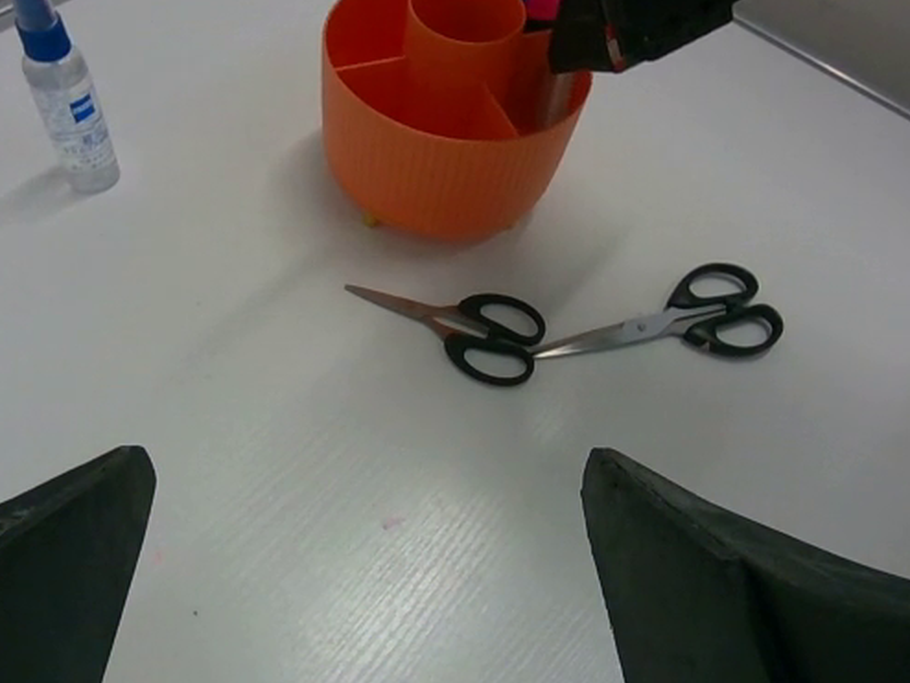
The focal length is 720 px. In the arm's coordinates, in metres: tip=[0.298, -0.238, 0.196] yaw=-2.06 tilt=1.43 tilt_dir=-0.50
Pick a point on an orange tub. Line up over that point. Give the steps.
Orange tub: at (433, 74)
Spot straight below the gripper: (342, 653)
Offset right in the image ≈ 0.036 m
Offset up in the image ≈ 0.263 m
Image right, in the arm's axes = (cos(yaw), sin(yaw)) = (cos(-2.06), sin(-2.06)) = (-0.470, -0.883)
Image up, in the arm's axes = (-sin(yaw), cos(yaw)) = (0.883, -0.470)
Move = offset right × image right + offset up × image up = 0.036 × (-0.470, -0.883) + 0.263 × (0.883, -0.470) = (0.215, -0.155) m
Goal = tip + move = (0.298, -0.238) + (0.215, -0.155) = (0.513, -0.393) m
Distance to move = √(0.215² + (-0.155)²) = 0.265 m
Lined up before moving (within 0.02 m)? 0.265 ≥ 0.02, so no
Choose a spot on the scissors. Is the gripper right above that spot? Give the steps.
Scissors: at (479, 335)
Spot straight below the gripper: (342, 653)
Offset right in the image ≈ 0.072 m
Offset up in the image ≈ 0.171 m
Image right, in the arm's axes = (cos(yaw), sin(yaw)) = (cos(-2.06), sin(-2.06)) = (-0.470, -0.883)
Image up, in the arm's axes = (-sin(yaw), cos(yaw)) = (0.883, -0.470)
Move = offset right × image right + offset up × image up = 0.072 × (-0.470, -0.883) + 0.171 × (0.883, -0.470) = (0.117, -0.144) m
Goal = tip + move = (0.298, -0.238) + (0.117, -0.144) = (0.415, -0.382) m
Distance to move = √(0.117² + (-0.144)²) = 0.186 m
Lined up (within 0.02 m)? 0.186 ≥ 0.02, so no
